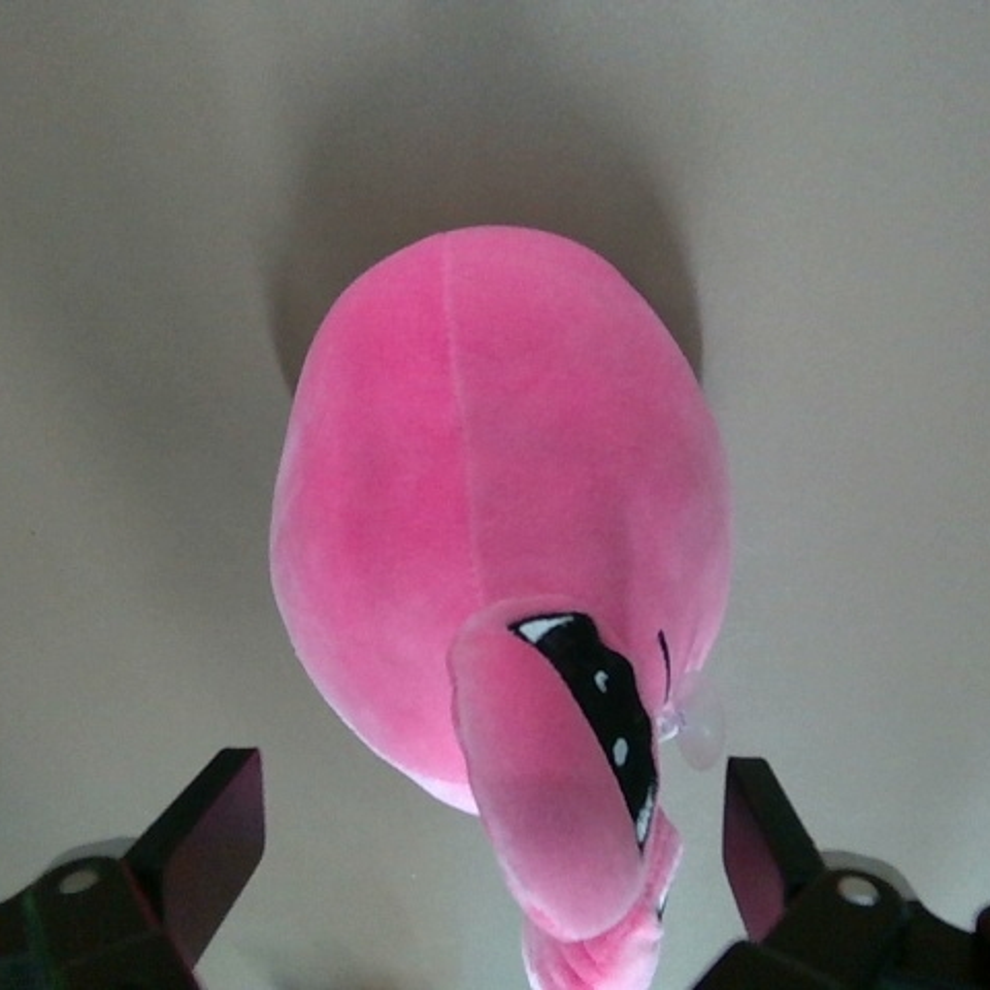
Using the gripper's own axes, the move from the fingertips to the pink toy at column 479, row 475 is 4 mm left, 67 mm up and 15 mm forward.
